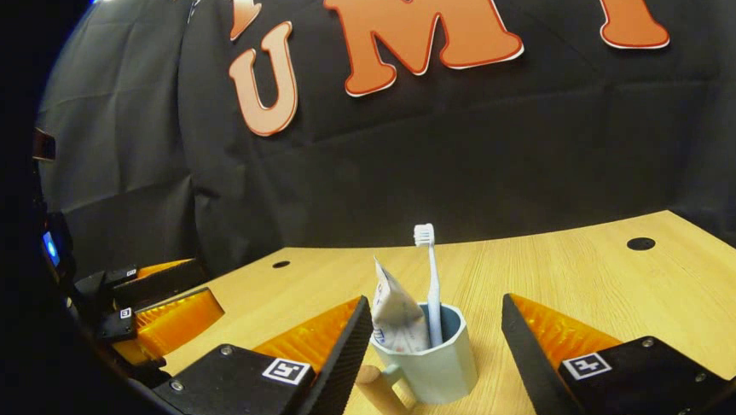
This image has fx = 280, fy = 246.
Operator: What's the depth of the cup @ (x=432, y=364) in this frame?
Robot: 160 mm, roughly.
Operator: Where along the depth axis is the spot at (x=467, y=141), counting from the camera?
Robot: Looks like 473 mm.
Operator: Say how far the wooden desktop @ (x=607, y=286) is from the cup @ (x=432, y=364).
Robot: roughly 264 mm
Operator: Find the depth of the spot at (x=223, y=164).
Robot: 809 mm or so.
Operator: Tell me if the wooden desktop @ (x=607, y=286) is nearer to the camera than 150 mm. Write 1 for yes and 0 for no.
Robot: 0
